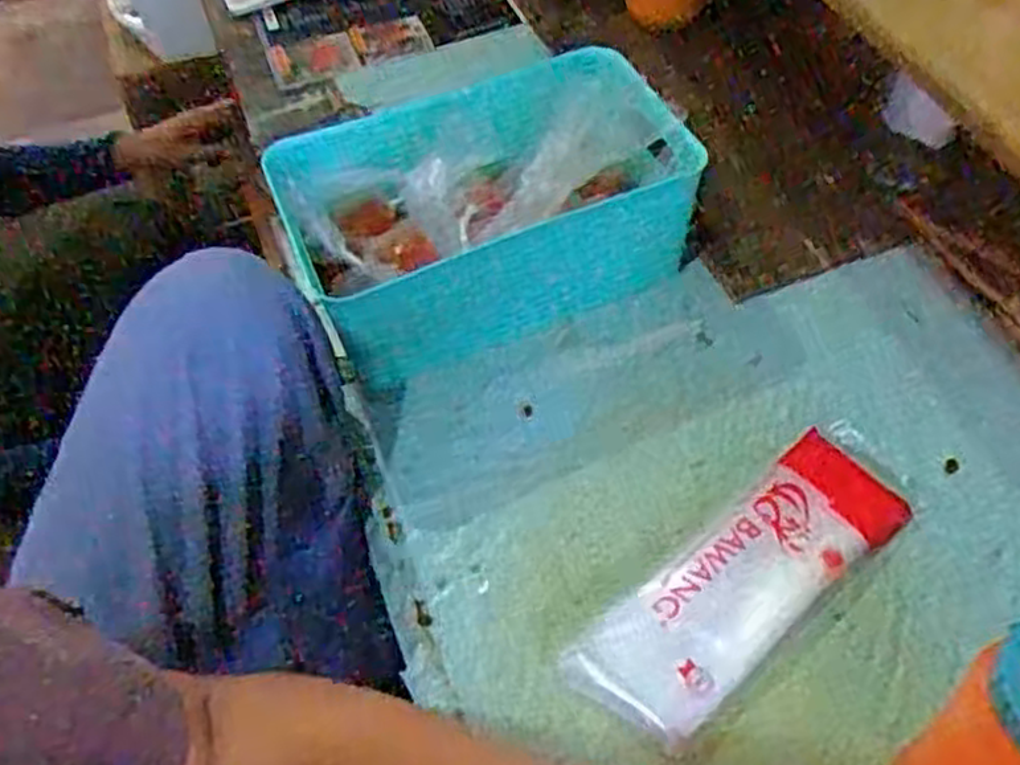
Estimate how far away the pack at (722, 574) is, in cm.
56.5
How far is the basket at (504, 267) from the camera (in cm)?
70.0
